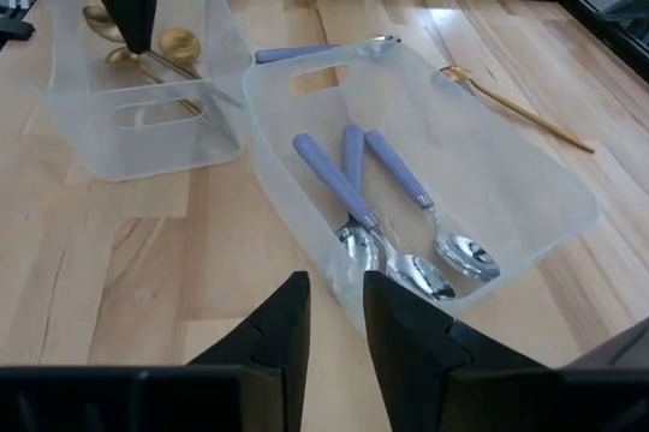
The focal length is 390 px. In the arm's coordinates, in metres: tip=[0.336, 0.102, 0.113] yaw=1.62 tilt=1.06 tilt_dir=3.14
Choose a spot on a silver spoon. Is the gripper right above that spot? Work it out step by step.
Silver spoon: pixel (410, 270)
Spot straight below the gripper: (304, 409)
Error right in the image: about 0.067 m
Error up in the image: about 0.082 m
Image right, in the arm's axes = (cos(yaw), sin(yaw)) = (cos(1.62), sin(1.62)) = (-0.049, 0.999)
Image up, in the arm's axes = (-sin(yaw), cos(yaw)) = (-0.999, -0.049)
Move = error right * image right + error up * image up = 0.067 * (-0.049, 0.999) + 0.082 * (-0.999, -0.049) = (-0.085, 0.063) m
Goal = tip + move = (0.336, 0.102) + (-0.085, 0.063) = (0.251, 0.165) m
Distance to move = sqrt((-0.085)^2 + 0.063^2) = 0.106 m
Lined up (within 0.02 m)? 0.106 >= 0.02, so no
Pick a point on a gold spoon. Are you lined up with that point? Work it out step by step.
Gold spoon: pixel (460, 72)
Spot straight below the gripper: (304, 409)
Error right in the image: about 0.181 m
Error up in the image: about 0.368 m
Image right, in the arm's axes = (cos(yaw), sin(yaw)) = (cos(1.62), sin(1.62)) = (-0.049, 0.999)
Image up, in the arm's axes = (-sin(yaw), cos(yaw)) = (-0.999, -0.049)
Move = error right * image right + error up * image up = 0.181 * (-0.049, 0.999) + 0.368 * (-0.999, -0.049) = (-0.377, 0.163) m
Goal = tip + move = (0.336, 0.102) + (-0.377, 0.163) = (-0.041, 0.265) m
Distance to move = sqrt((-0.377)^2 + 0.163^2) = 0.411 m
Lined up (within 0.02 m)? 0.411 >= 0.02, so no
